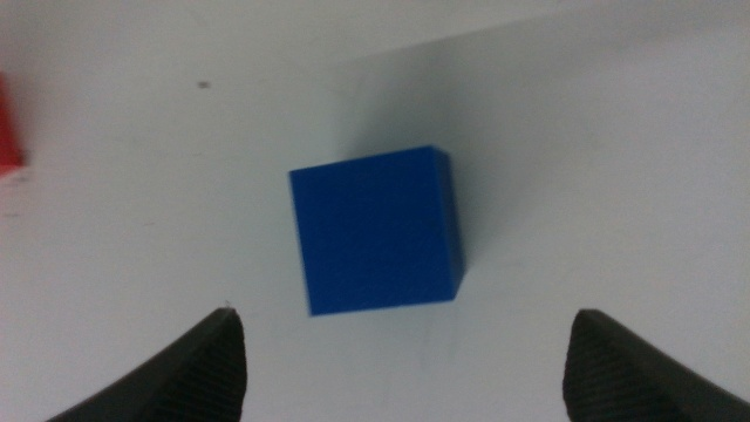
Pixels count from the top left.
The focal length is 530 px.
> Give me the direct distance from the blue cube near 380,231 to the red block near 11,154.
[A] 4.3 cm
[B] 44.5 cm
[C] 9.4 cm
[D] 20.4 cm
[D]
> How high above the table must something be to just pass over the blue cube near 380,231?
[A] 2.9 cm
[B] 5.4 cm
[B]
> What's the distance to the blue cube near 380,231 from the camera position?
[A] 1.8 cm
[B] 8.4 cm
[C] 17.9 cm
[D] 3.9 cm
[C]
